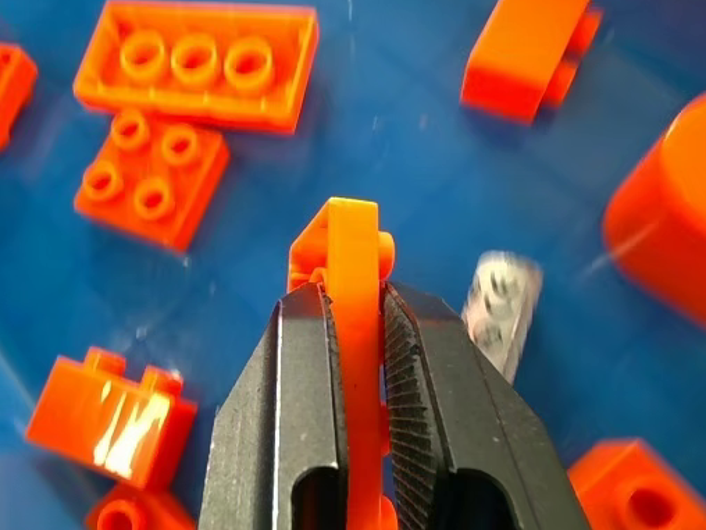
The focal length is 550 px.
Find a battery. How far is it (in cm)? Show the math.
Location: (499, 312)
Edges: (465, 303), (530, 323)
Span in pixels = √((530 − 465)² + (323 − 303)²) = 68 px
Real span ≈ 1.3 cm
Distance = focal length × real span ÷ span in pixels = 550 × 1.3 ÷ 68 = 10.5 cm
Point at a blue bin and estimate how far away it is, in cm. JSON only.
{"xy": [4, 284], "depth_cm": 15.0}
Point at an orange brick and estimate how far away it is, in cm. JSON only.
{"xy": [349, 262], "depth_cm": 10.0}
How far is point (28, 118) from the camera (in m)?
0.17
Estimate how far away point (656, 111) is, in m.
0.14
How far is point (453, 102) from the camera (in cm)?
14.5
